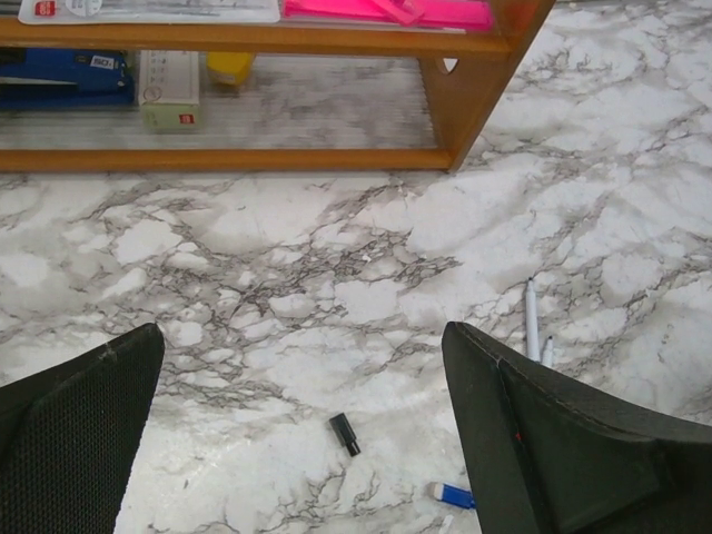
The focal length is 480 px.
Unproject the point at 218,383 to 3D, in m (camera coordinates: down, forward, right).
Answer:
(0.094, 0.383, -0.112)

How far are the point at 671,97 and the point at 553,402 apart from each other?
2.200ft

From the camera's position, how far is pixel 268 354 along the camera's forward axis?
1.311 feet

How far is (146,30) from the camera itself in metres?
0.320

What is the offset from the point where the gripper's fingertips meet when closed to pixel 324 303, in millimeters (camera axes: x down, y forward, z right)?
(12, 279, -12)

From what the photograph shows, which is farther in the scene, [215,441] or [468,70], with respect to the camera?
[468,70]

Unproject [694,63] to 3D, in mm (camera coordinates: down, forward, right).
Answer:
(-260, 643, 432)

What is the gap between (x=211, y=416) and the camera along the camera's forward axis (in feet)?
1.221

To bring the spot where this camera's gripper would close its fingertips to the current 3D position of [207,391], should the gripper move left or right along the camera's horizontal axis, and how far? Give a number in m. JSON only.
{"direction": "left", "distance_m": 0.103}

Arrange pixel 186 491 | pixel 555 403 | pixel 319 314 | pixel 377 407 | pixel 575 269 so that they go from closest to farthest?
1. pixel 555 403
2. pixel 186 491
3. pixel 377 407
4. pixel 319 314
5. pixel 575 269

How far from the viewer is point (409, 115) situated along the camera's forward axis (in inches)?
20.90

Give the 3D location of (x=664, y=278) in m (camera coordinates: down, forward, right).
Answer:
(0.012, 0.495, 0.306)

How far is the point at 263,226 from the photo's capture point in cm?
44.9

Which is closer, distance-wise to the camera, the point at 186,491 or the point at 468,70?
the point at 186,491

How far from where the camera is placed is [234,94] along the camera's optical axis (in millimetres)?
508

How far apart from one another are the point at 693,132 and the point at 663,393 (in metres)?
0.330

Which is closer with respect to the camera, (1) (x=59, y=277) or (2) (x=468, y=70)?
(1) (x=59, y=277)

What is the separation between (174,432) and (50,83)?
1.131 feet

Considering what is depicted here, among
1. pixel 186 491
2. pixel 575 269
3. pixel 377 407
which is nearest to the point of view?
pixel 186 491

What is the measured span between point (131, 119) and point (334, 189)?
0.710 feet

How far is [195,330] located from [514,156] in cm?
37.6

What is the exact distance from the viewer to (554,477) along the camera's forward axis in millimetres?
81

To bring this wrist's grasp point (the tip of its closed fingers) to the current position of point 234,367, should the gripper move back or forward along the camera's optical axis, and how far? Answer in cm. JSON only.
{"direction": "forward", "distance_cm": 24.3}

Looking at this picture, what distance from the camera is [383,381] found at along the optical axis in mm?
407

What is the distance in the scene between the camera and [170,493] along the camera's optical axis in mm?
345

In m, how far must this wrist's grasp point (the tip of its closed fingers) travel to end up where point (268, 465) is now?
0.258

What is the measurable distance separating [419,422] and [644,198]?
354mm
